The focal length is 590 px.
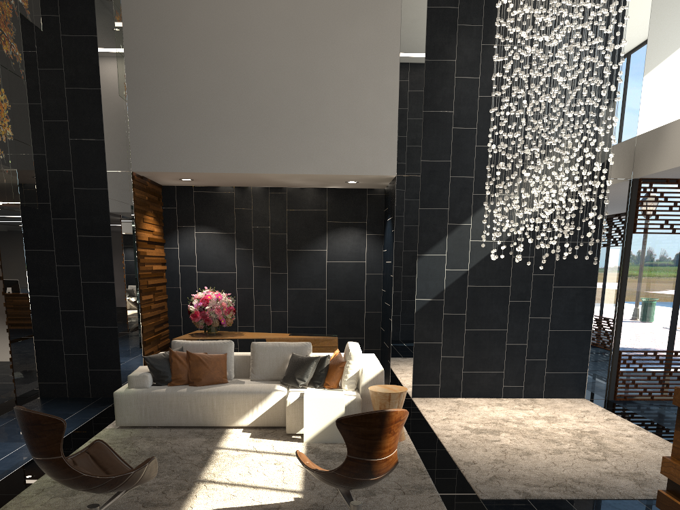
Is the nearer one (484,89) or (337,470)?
(337,470)

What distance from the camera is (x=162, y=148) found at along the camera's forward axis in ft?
24.7

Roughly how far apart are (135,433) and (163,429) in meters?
0.28

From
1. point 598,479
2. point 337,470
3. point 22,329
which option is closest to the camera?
point 337,470

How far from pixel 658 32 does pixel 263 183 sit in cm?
511

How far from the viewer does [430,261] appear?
7.62 metres

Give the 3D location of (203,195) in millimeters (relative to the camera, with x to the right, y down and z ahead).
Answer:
(-1949, -814, 8821)

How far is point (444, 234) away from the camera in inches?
300

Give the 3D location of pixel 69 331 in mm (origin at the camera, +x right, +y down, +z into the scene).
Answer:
(-3447, 954, 7452)

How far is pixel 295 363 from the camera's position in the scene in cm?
635

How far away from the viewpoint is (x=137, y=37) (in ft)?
24.7

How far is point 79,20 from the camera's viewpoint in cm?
752

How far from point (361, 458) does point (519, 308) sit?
490cm

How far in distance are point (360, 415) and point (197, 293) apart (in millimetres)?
6001

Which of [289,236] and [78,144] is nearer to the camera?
[78,144]

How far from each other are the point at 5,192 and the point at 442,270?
484 cm

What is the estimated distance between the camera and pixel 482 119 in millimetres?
7660

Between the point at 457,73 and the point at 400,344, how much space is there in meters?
3.28

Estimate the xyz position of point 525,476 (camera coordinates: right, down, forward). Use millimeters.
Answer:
(1556, 1821, 4641)

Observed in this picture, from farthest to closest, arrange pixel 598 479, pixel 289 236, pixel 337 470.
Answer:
pixel 289 236 > pixel 598 479 > pixel 337 470

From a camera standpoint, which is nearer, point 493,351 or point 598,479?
point 598,479

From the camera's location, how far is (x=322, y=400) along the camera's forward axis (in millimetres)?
5534

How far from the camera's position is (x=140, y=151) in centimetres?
752
